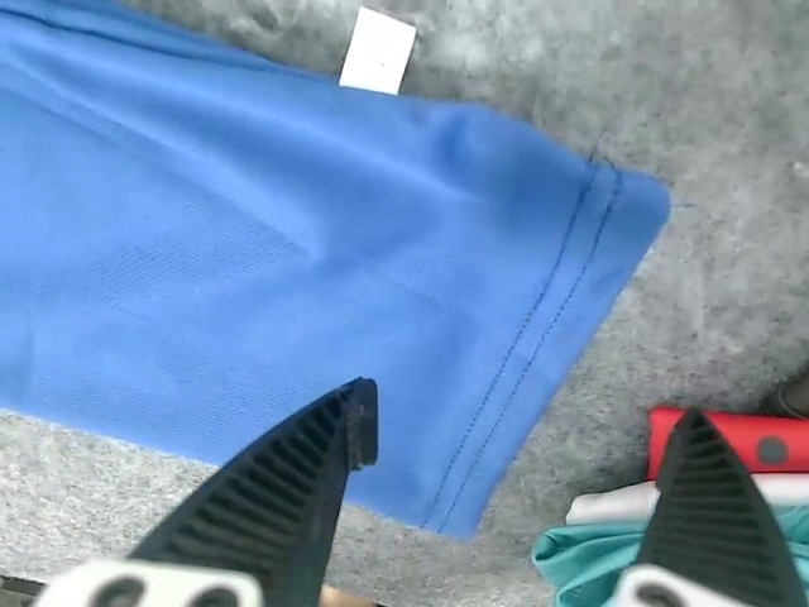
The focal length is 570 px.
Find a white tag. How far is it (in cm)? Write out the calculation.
Location: (381, 47)
Endpoints: (350, 45), (407, 61)
Apparent size = sqrt((407 - 350)**2 + (61 - 45)**2) = 59 px
Real size ~ 1.5 cm
Distance = focal length * real size / apparent size = 570 * 1.5 / 59 = 14.5 cm
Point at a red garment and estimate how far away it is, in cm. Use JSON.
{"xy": [771, 443], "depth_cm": 17.4}
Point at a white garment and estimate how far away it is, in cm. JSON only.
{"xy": [633, 502], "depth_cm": 19.4}
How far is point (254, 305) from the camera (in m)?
0.180
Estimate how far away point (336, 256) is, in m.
0.168
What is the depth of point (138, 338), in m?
0.187
